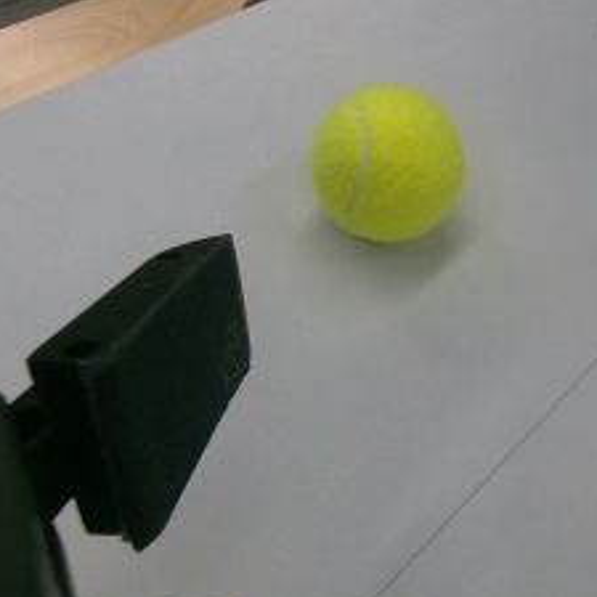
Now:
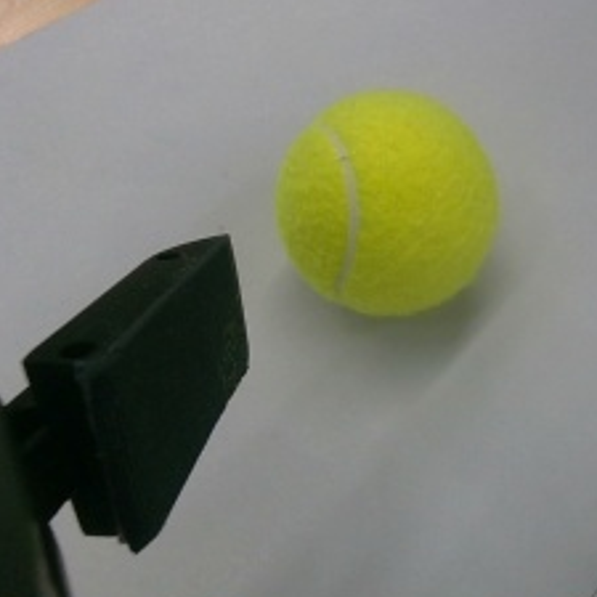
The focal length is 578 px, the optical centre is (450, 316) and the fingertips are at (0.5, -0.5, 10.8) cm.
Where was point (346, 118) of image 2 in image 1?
[361, 95]
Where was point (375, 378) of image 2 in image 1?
[373, 287]
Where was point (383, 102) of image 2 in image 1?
[387, 87]
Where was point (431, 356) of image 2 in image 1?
[415, 277]
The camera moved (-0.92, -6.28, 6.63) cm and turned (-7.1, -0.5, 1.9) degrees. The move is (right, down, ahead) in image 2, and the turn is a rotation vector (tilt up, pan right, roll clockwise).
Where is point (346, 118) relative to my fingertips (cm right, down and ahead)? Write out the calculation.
Same point in image 1: (361, 95)
Lens distortion: small
With the camera's turn undone = (361, 95) rotated by (7.1, 0.5, -1.9) degrees = (352, 12)
Shift in y = 12 - 118 = -106 px
Pixels from centre = 12 - 316 = -304 px
Depth = (focal length * move down - pixels from centre * move ahead) / shift = (578 * (-6.28) - (-304) * 6.63) / (-106) = (-3629.84 - (-2015.52)) / (-106) = -1614.32 / (-106) = 15.2 cm
Right of the camera = (x - centre x) * depth / focal length = (346 - 450) * 15.2 / 578 = -2.7 cm
Down from the camera = (y - centre y) * depth / focal length = (118 - 316) * 15.2 / 578 = -5.2 cm
From the fingertips = (right, down, depth) - fingertips = (-2.7, -5.2, 15.2) - (0.5, -0.5, 10.8) = (-3.2, -4.7, 4.4) cm
Between the fingers? no
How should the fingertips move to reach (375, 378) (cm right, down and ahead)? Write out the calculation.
Same point in image 1: (373, 287)
Lens distortion: small
With the camera's turn undone = (373, 287) rotated by (7.1, 0.5, -1.9) degrees = (375, 217)
Shift in y = 217 - 378 = -161 px
Pixels from centre = 217 - 316 = -99 px
Depth = (focal length * move down - pixels from centre * move ahead) / shift = (578 * (-6.28) - (-99) * 6.63) / (-161) = (-3629.84 - (-656.37)) / (-161) = -2973.47 / (-161) = 18.5 cm
Right of the camera = (x - centre x) * depth / focal length = (375 - 450) * 18.5 / 578 = -2.4 cm
Down from the camera = (y - centre y) * depth / focal length = (378 - 316) * 18.5 / 578 = 2.0 cm
From the fingertips = (right, down, depth) - fingertips = (-2.4, 2.0, 18.5) - (0.5, -0.5, 10.8) = (-2.9, 2.5, 7.7) cm
Between the fingers? no
